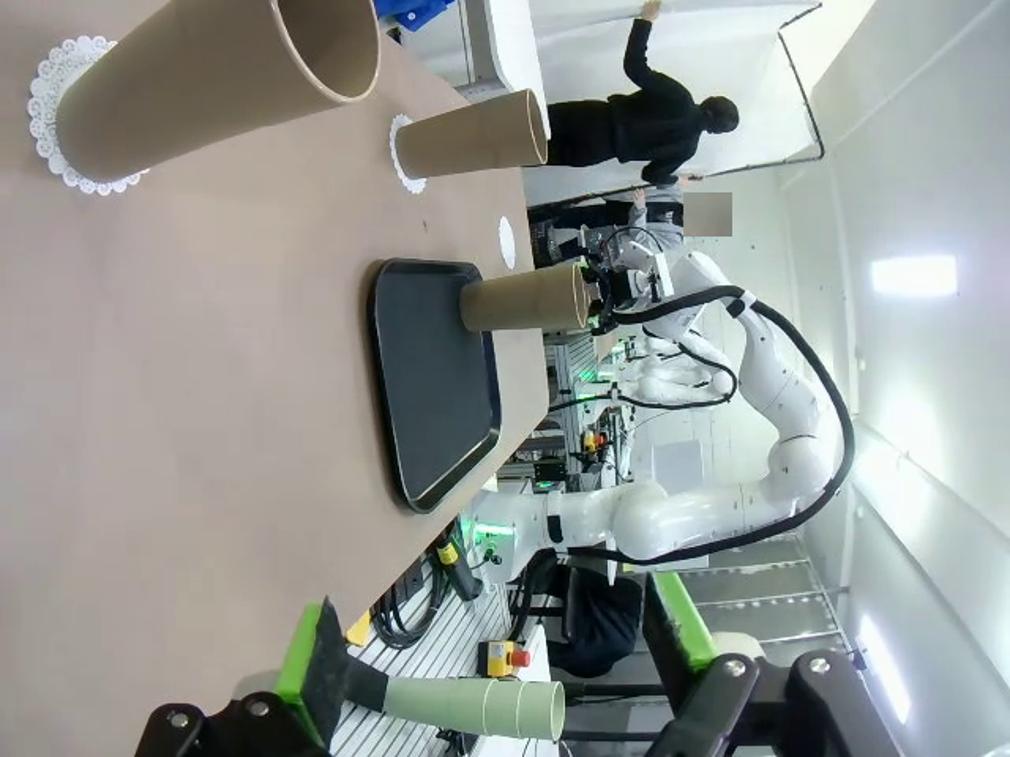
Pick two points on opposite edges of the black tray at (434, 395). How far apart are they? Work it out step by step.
True size ≈ 26.0 cm
Edge pixels: (419, 260), (451, 491)
Size in the image = √((451 - 419)² + (491 - 260)²) = 233 px
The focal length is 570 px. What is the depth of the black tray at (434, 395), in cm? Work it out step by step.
Distance from the camera = focal length · true size / size in the image = 570 · 26.0 / 233 = 63.6 cm
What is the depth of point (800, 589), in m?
3.82
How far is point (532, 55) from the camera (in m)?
1.48
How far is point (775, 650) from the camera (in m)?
3.31
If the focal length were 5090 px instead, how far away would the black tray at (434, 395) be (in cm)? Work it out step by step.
Distance from the camera = focal length · true size / size in the image = 5090 · 26.0 / 233 = 568.0 cm
